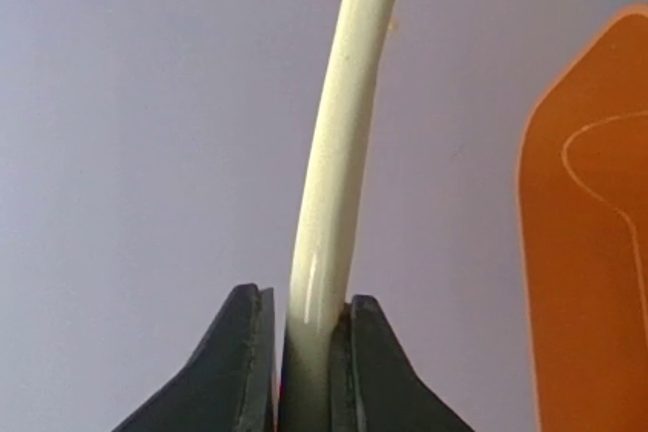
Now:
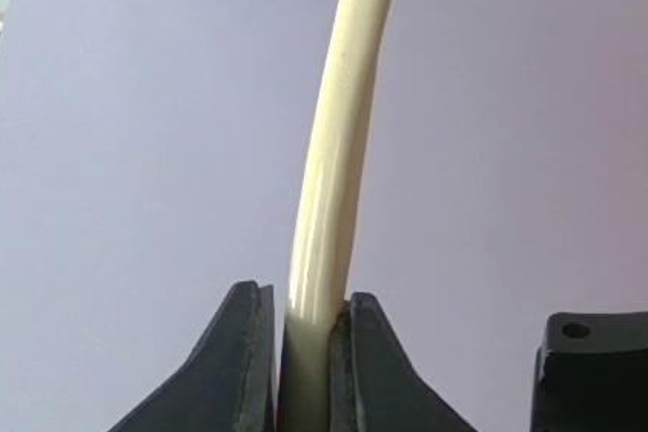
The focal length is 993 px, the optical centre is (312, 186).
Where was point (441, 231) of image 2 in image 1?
[182, 265]
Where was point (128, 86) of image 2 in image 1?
out of view
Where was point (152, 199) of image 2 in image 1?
out of view
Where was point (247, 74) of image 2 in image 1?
out of view
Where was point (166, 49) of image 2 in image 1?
out of view
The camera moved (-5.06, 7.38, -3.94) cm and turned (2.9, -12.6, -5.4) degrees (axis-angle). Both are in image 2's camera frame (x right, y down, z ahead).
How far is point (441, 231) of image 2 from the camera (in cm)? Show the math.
Match in image 1: (182, 265)
Lens distortion: small
Corrected for the turn = (182, 265) rotated by (-2.9, 12.6, 5.4) degrees = (392, 313)
Disparity in y = 313 − 231 = 82 px
Pixels from centre = 313 − 186 = 127 px
Depth = (focal length × move down − pixels from centre × move ahead) ÷ disparity = (993 × 7.38 − 127 × (-3.94)) ÷ 82 = (7328.34 − (-500.38)) ÷ 82 = 7828.72 ÷ 82 = 95.5 cm
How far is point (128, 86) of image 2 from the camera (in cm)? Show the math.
Match in image 1: out of view, so can't triangulate
Depth ≈ 98.9 cm
